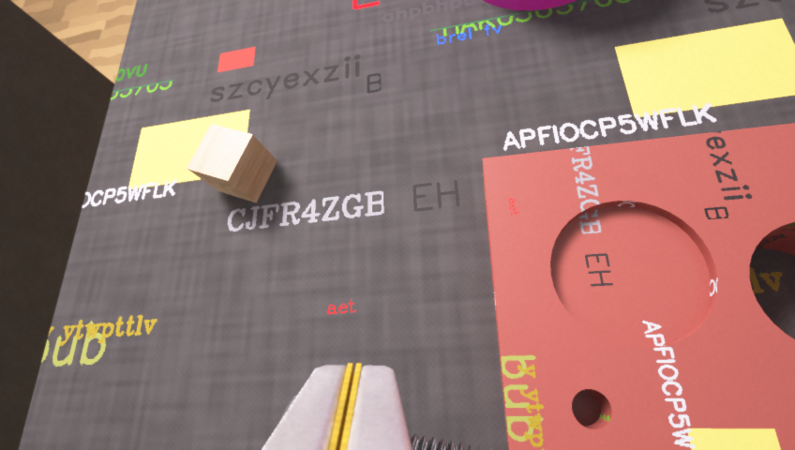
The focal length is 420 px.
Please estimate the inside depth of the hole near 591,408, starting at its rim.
around 0.015m
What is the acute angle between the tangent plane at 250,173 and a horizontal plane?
around 90°
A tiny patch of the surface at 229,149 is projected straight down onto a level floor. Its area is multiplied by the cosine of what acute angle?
around 0°
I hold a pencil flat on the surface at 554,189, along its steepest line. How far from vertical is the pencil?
around 90°
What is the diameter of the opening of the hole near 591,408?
around 0.012m
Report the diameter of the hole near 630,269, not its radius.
around 0.051m
